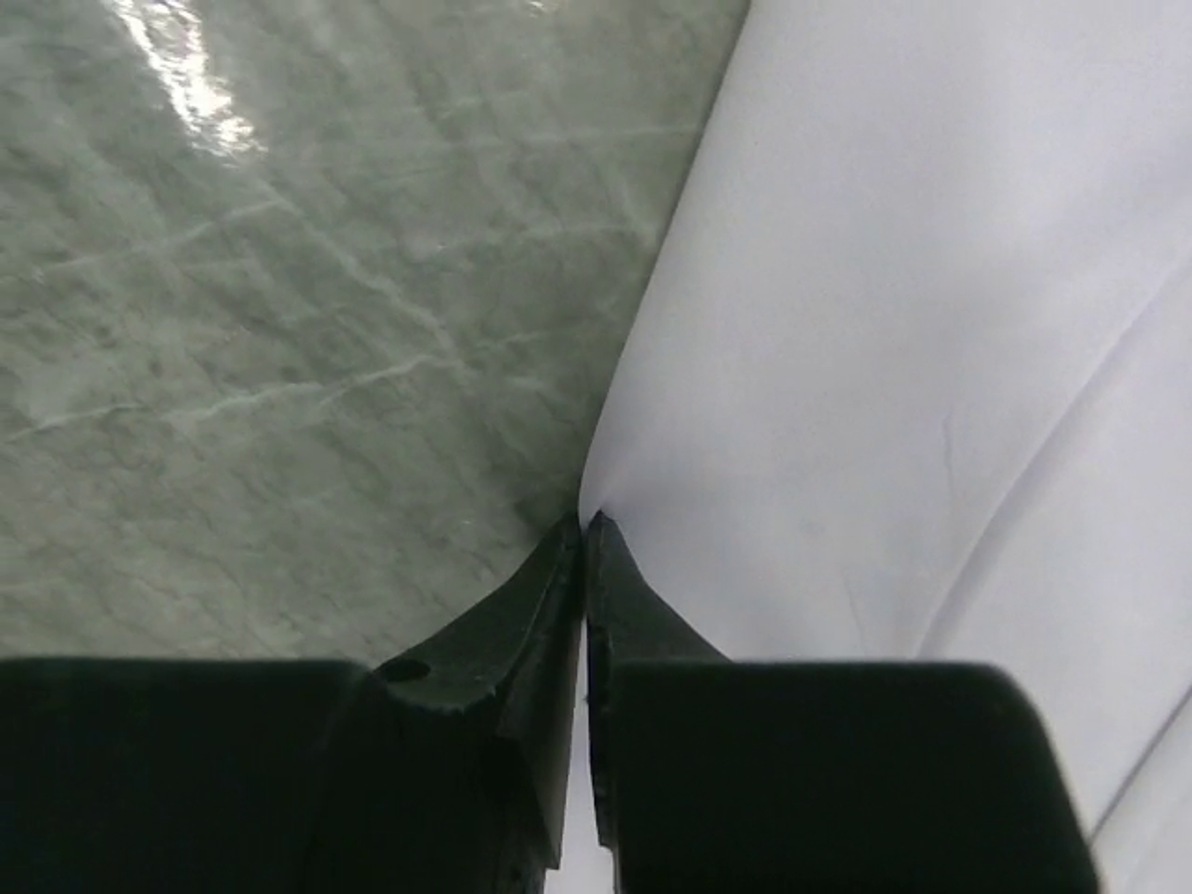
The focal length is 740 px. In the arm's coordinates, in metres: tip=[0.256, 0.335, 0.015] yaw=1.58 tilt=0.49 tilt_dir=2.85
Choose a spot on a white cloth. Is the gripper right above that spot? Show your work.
White cloth: pixel (896, 433)
Spot straight below the gripper: (583, 530)
Error right in the picture ~ 0.065 m
Error up in the picture ~ 0.017 m
Picture right, in the arm's axes = (cos(yaw), sin(yaw)) = (cos(1.58), sin(1.58)) = (-0.009, 1.000)
Picture up, in the arm's axes = (-sin(yaw), cos(yaw)) = (-1.000, -0.009)
Move = error right * picture right + error up * picture up = 0.065 * (-0.009, 1.000) + 0.017 * (-1.000, -0.009) = (-0.018, 0.065) m
Goal = tip + move = (0.256, 0.335) + (-0.018, 0.065) = (0.238, 0.400) m
Distance to move = sqrt((-0.018)**2 + 0.065**2) = 0.067 m
Lined up (within 0.02 m)? 0.067 >= 0.02, so no
